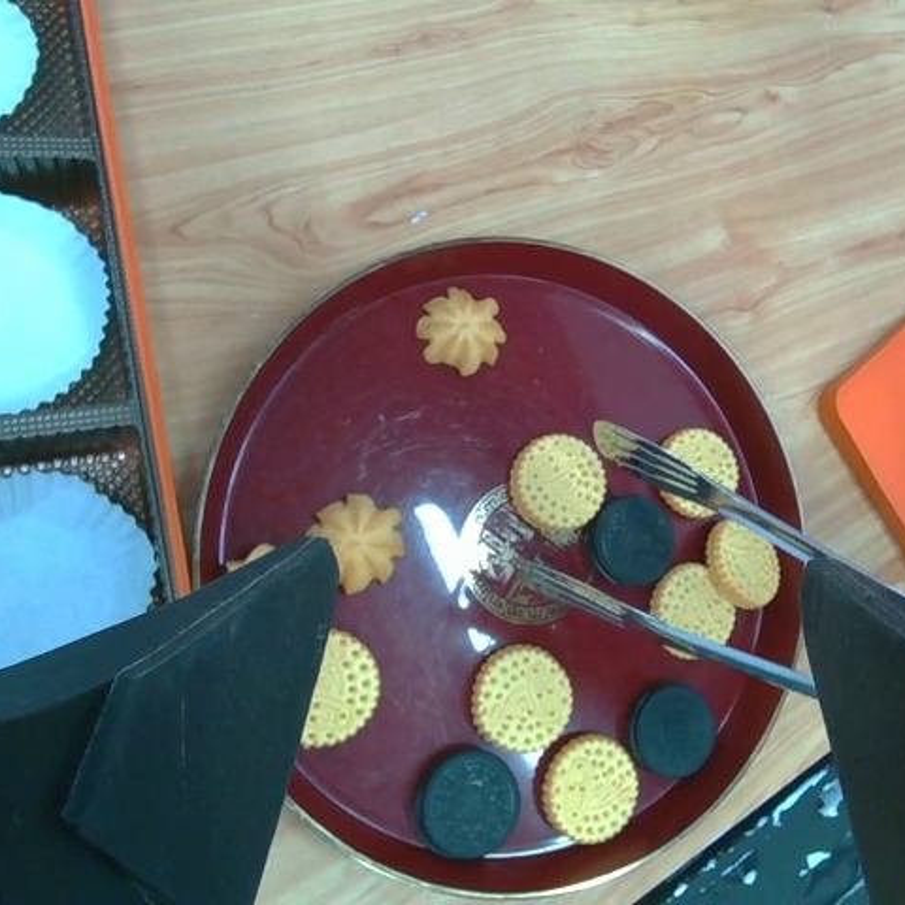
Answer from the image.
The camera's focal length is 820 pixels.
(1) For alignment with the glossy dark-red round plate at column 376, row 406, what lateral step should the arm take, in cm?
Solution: left: 9.1
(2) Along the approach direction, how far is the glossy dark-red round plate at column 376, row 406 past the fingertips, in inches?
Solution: 7.0
